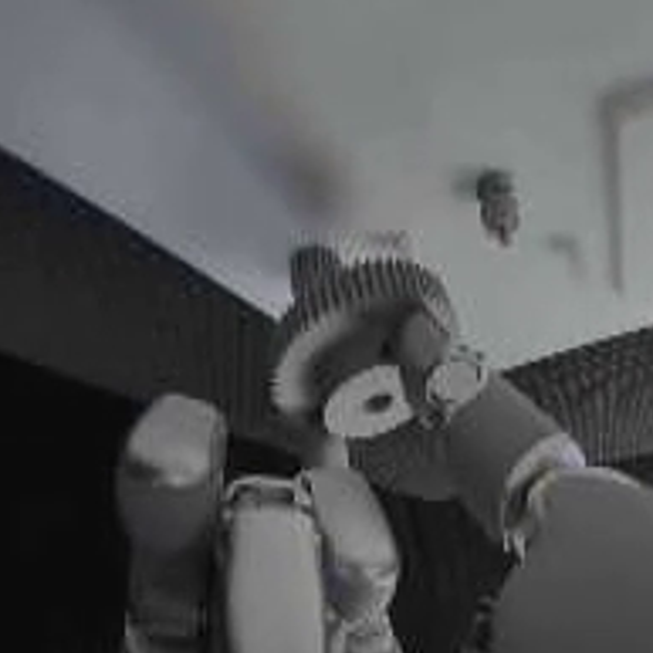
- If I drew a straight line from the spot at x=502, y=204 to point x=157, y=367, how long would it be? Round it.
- 20 cm
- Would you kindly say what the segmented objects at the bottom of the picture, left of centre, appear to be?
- Robotic fingers
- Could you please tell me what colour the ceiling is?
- The ceiling looks grey.
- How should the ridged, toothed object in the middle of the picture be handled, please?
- Please grip it gently but securely around its body, taking care not to damage the ridges.
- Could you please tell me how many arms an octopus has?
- Eight arms
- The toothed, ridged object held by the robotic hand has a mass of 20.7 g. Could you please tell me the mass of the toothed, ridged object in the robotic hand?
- The toothed, ridged object has a mass of 20.7 g.
